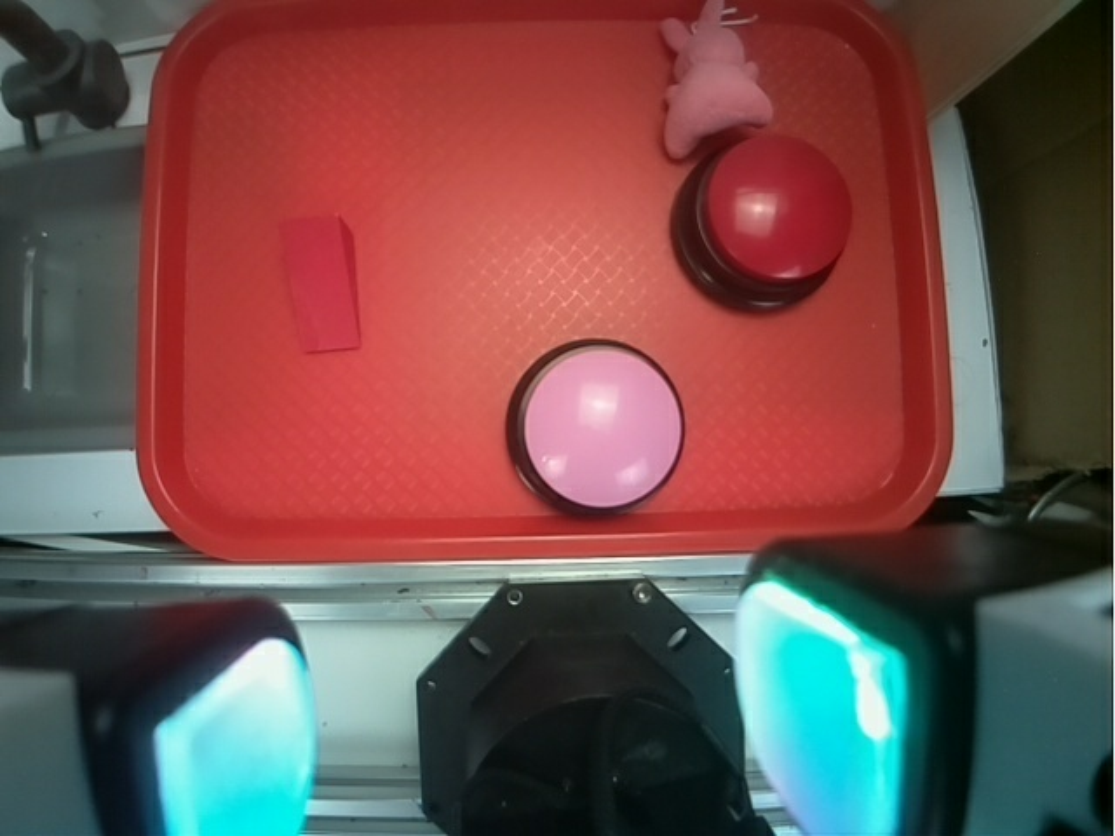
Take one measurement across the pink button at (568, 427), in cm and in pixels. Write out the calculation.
True size: about 7.9 cm
Opposite edges: (507, 427), (683, 427)
Size in the image = 683 - 507 = 176 px
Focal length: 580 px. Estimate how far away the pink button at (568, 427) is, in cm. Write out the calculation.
Distance from the camera = focal length * true size / size in the image = 580 * 7.9 / 176 = 26.0 cm
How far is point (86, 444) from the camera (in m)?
0.283
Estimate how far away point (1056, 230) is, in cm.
26.1
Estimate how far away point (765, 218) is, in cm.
25.5
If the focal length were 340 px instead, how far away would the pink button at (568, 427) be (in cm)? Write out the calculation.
Distance from the camera = focal length * true size / size in the image = 340 * 7.9 / 176 = 15.3 cm
